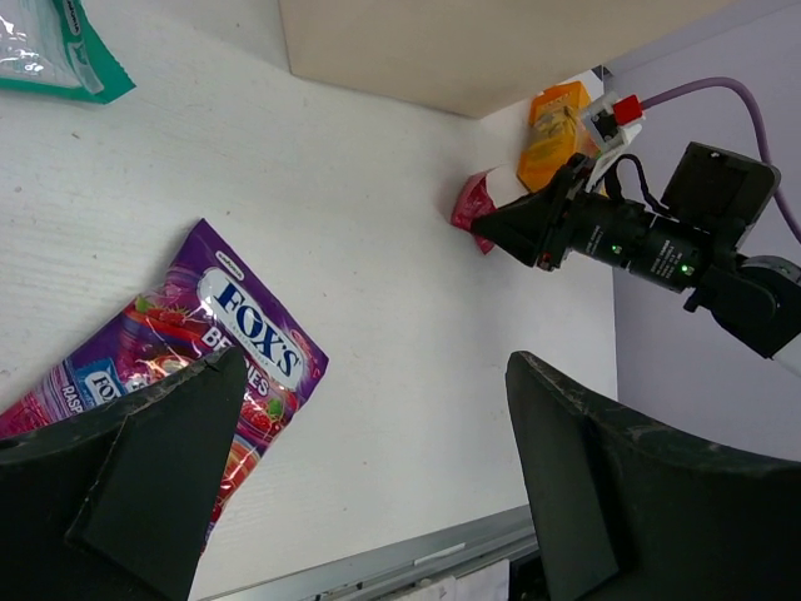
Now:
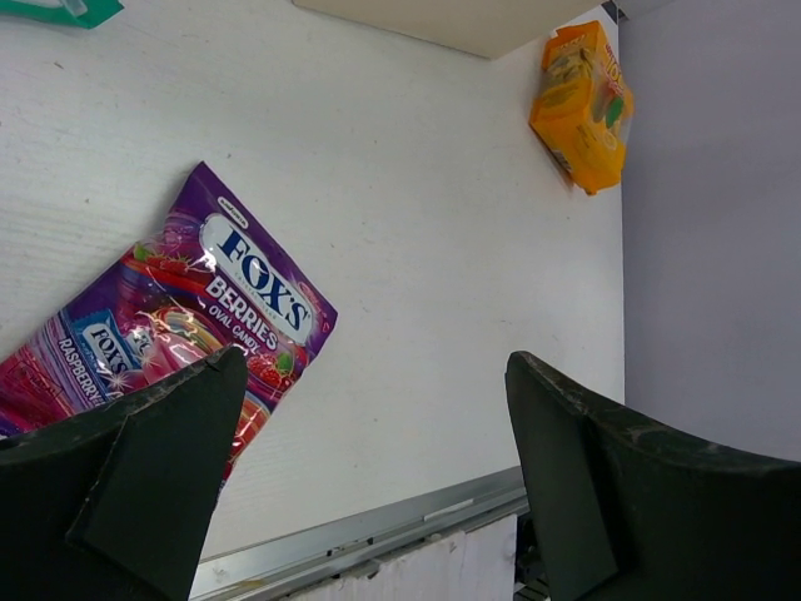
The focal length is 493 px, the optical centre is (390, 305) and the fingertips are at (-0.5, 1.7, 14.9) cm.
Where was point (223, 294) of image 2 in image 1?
[218, 343]
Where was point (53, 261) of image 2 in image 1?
[61, 312]
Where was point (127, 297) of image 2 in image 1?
[127, 346]
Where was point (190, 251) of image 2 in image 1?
[188, 302]
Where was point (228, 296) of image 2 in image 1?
[222, 344]
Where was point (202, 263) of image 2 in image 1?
[199, 314]
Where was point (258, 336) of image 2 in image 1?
[250, 382]
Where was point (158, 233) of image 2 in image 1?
[159, 286]
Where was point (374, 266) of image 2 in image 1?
[365, 313]
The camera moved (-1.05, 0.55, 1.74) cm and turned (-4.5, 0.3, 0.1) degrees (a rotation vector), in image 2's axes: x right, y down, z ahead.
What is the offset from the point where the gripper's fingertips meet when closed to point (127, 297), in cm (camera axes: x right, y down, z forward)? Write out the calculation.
Match in image 1: (127, 346)
Lens distortion: small
With the camera's turn undone = (127, 346) rotated by (4.5, -0.3, -0.1) degrees = (125, 308)
Disparity in y = 308 - 297 = 11 px
Pixels from centre = 308 - 305 = 3 px
Depth = (focal length * move down - pixels from centre * move ahead) / disparity = (493 * 0.55 - 3 * 1.74) / 11 = (271.15 - 5.22) / 11 = 265.93 / 11 = 24.2 cm
Right of the camera ~ -13.1 cm
Down from the camera ~ -0.4 cm
Offset = (right, down, depth) - fingertips = (-13.1, -0.4, 24.2) - (-0.5, 1.7, 14.9) = (-12.6, -2.1, 9.3) cm
If I closed now, would that point be between the fingertips? no
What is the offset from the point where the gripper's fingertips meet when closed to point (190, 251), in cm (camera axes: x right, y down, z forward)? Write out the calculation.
Match in image 1: (188, 302)
Lens distortion: small, but there's too little parallax to triangulate reliably
Estimated depth ~ 25.7 cm
Right of the camera = (x - centre x) * depth / focal length = (190 - 390) * 25.7 / 493 = -10.4 cm
Down from the camera = (y - centre y) * depth / focal length = (251 - 305) * 25.7 / 493 = -2.8 cm
Offset = (right, down, depth) - fingertips = (-10.4, -2.8, 25.7) - (-0.5, 1.7, 14.9) = (-9.9, -4.5, 10.8) cm
If I closed now, would that point be between the fingertips? no
